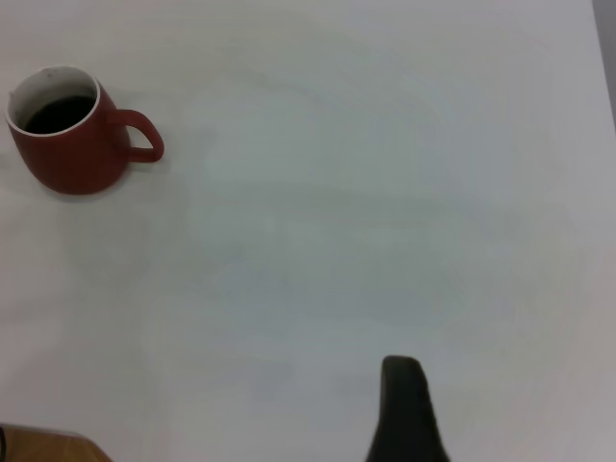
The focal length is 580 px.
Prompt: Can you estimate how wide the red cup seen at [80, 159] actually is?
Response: Approximately 90 mm.

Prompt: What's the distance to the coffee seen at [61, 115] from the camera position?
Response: Approximately 553 mm.

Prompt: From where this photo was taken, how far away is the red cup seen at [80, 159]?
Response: Approximately 516 mm.

